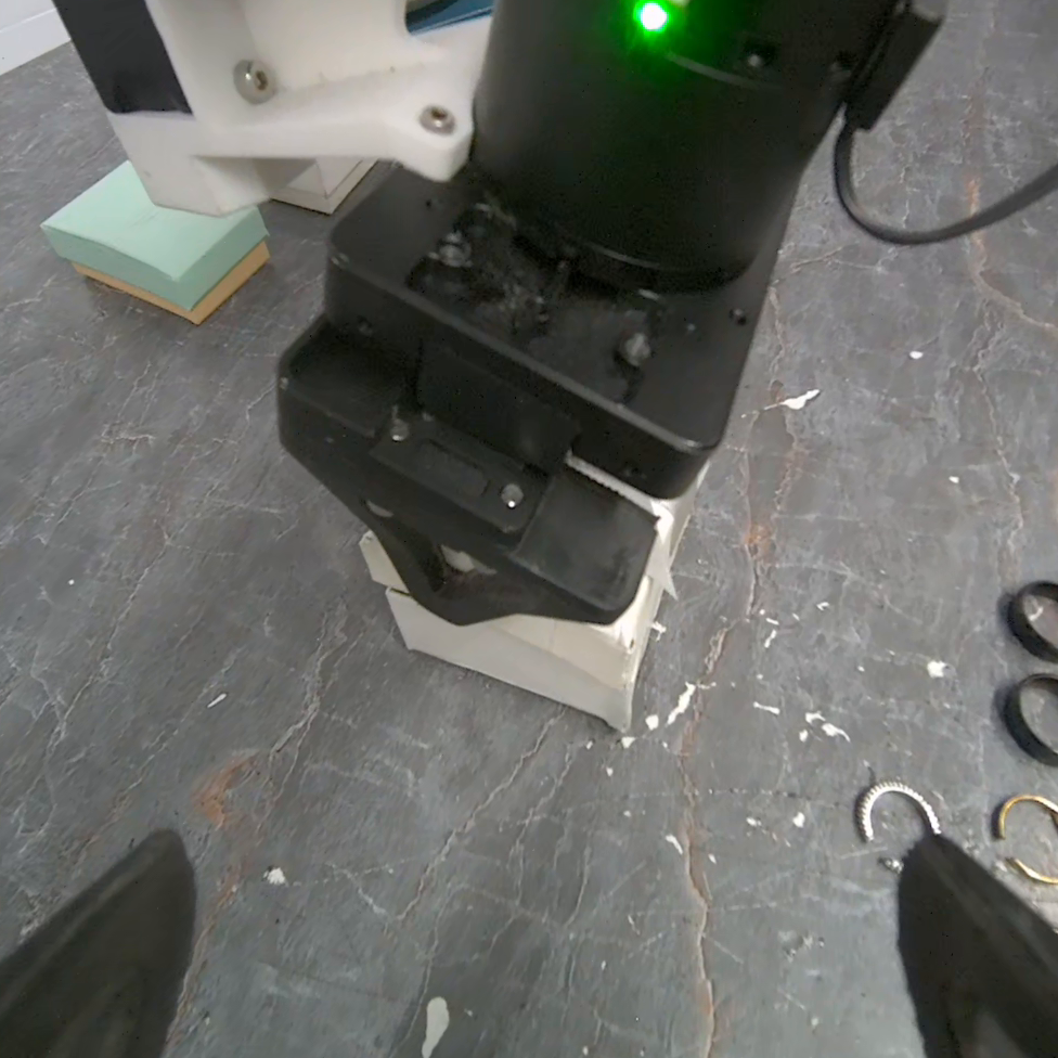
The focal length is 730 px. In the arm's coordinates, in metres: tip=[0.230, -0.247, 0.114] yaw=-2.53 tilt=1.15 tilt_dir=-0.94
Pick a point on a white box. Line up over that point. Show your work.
White box: at (530, 660)
Going straight down, the gripper lands at: (564, 957)
Offset right in the image: about -0.008 m
Offset up in the image: about 0.062 m
Image right, in the arm's axes = (cos(yaw), sin(yaw)) = (cos(-2.53), sin(-2.53)) = (-0.819, -0.574)
Image up, in the arm's axes = (-sin(yaw), cos(yaw)) = (0.574, -0.819)
Move = offset right * image right + offset up * image up = -0.008 * (-0.819, -0.574) + 0.062 * (0.574, -0.819) = (0.042, -0.046) m
Target = tip + move = (0.230, -0.247) + (0.042, -0.046) = (0.272, -0.293) m
Length of the move = sqrt(0.042^2 + (-0.046)^2) = 0.062 m
Already lined up (within 0.02 m)? 0.062 >= 0.02, so no
